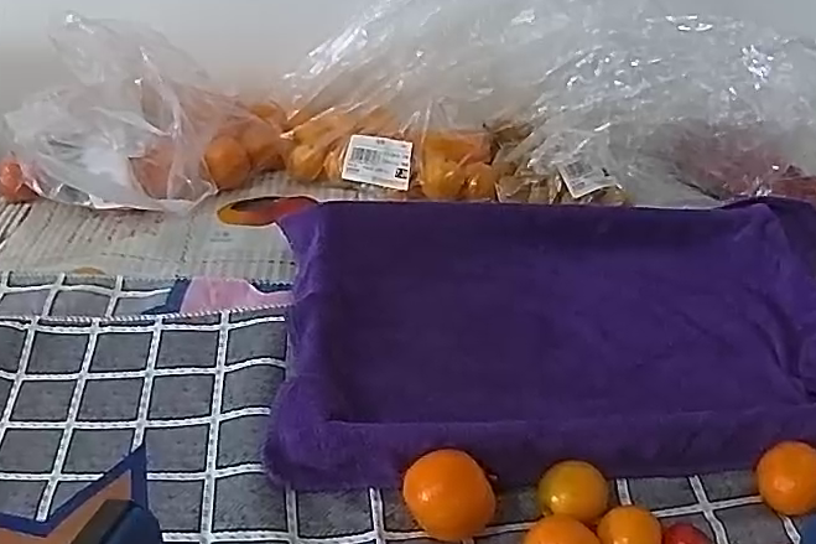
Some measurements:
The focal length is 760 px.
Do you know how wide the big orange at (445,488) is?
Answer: The big orange at (445,488) has a width of 1.5 in.
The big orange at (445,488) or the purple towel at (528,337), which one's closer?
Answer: Of the purple towel at (528,337) and the big orange at (445,488), the camera is closer to the big orange.
